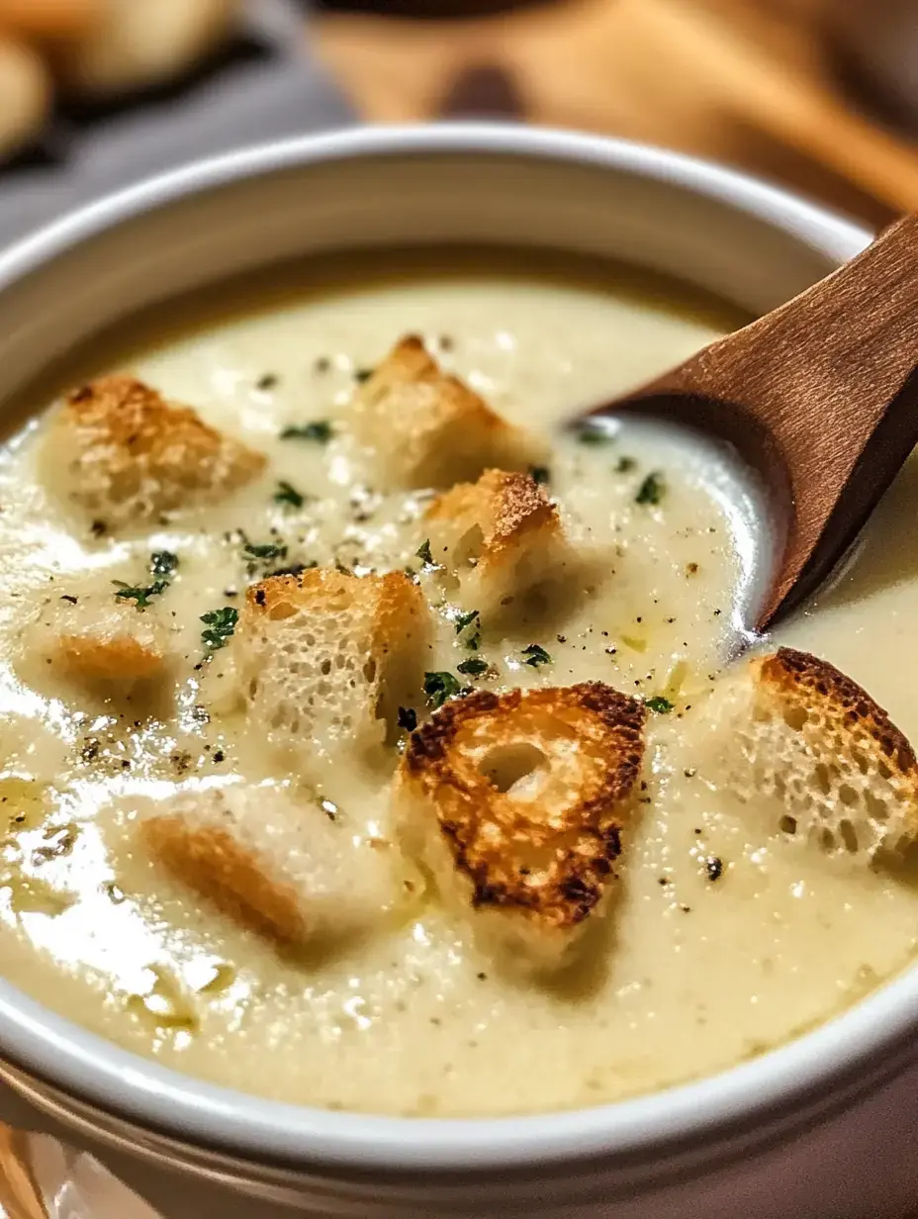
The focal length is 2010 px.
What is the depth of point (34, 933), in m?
0.21
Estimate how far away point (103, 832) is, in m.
0.22
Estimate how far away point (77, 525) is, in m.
0.26
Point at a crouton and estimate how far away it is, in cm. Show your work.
Position in the image: (522, 810)
Edge pixels: (503, 952), (544, 689)
Size in pixels = √((544 - 503)² + (952 - 689)²) = 266 px
Real size ≈ 2.8 cm
Distance = focal length × real size / size in pixels = 2010 × 2.8 / 266 = 21.2 cm
